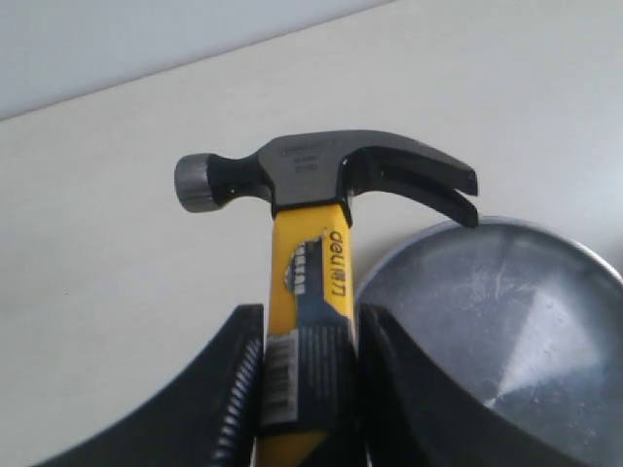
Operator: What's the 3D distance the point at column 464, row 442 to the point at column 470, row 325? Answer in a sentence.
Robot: The distance of the point at column 464, row 442 from the point at column 470, row 325 is about 23.0 cm.
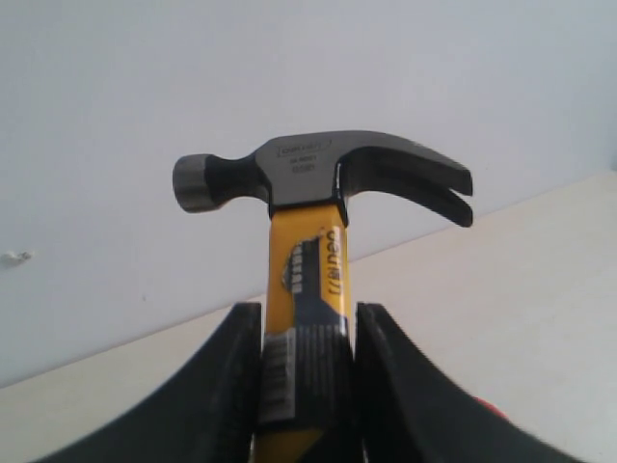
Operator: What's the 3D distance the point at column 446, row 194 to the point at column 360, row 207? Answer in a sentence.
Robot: The distance of the point at column 446, row 194 from the point at column 360, row 207 is about 40.5 cm.
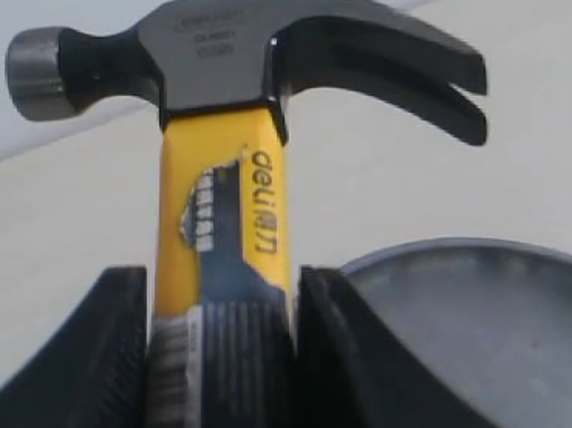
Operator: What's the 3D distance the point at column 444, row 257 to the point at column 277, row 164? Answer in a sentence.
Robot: The distance of the point at column 444, row 257 from the point at column 277, row 164 is about 23.4 cm.
